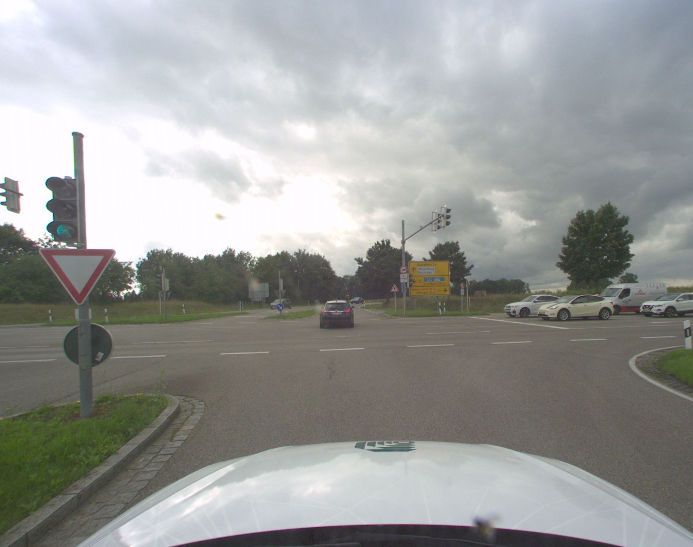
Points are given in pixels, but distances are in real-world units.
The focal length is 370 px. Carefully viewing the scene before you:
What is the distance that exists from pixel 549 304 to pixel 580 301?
1.85 metres

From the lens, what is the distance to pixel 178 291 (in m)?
5.67

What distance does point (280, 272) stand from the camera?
225 ft

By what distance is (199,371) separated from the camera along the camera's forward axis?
28.1 feet

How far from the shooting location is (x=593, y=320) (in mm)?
20030

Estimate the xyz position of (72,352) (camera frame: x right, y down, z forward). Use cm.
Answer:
(-869, 254, 1244)

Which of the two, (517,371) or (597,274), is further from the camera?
(597,274)

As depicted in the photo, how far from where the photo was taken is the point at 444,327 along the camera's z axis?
17764mm

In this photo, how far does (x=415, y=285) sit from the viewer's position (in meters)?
29.4

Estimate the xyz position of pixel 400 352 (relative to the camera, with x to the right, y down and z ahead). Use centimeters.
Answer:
(158, 225, 1033)

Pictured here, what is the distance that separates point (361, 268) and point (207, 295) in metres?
24.1

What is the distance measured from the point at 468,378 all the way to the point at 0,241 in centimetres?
6824

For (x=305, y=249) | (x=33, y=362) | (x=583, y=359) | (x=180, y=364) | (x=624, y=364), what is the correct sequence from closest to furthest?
1. (x=624, y=364)
2. (x=583, y=359)
3. (x=180, y=364)
4. (x=33, y=362)
5. (x=305, y=249)

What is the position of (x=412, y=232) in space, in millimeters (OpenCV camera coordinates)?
(5279, -3199, 28888)

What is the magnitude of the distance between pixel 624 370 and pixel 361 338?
8690 mm

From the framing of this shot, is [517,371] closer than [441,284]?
Yes

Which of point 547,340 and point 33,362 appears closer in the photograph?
point 33,362

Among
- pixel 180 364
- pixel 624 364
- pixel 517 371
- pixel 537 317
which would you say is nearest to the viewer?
pixel 517 371

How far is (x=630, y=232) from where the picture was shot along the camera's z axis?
122 ft

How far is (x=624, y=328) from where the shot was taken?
15348mm

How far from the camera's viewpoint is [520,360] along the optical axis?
28.5 feet

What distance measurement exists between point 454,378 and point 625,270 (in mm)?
42130

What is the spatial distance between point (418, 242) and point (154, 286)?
24998 millimetres
